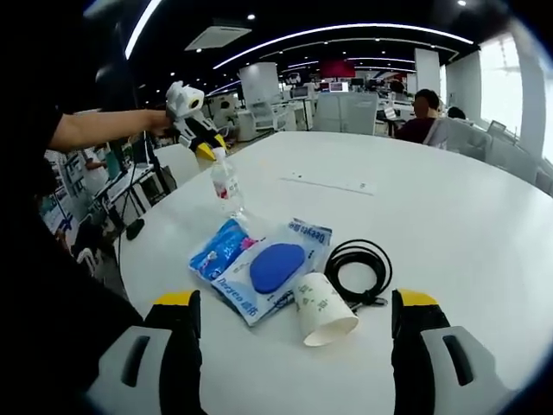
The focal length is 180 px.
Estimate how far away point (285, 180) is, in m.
0.595
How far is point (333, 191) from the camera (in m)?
0.497
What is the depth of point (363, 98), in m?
0.934
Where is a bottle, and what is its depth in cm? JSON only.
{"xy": [223, 173], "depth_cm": 36.2}
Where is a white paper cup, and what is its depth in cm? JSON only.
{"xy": [327, 319], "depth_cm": 17.1}
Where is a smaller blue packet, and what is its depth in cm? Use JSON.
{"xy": [231, 241], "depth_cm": 35.6}
